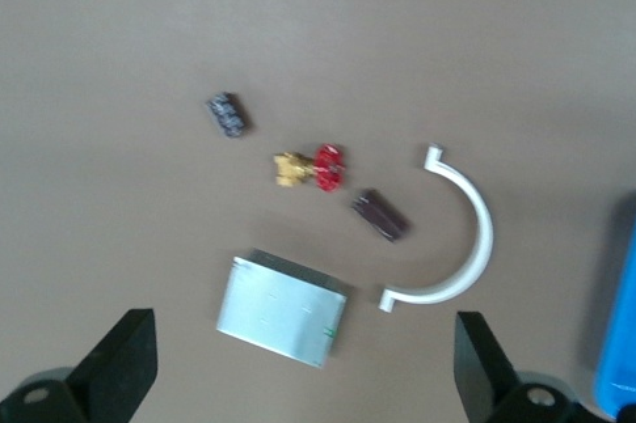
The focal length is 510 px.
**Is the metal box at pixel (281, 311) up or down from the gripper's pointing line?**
Down.

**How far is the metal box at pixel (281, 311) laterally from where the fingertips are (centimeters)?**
5 cm to the left.

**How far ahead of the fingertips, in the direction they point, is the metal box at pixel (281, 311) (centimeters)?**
41 cm.

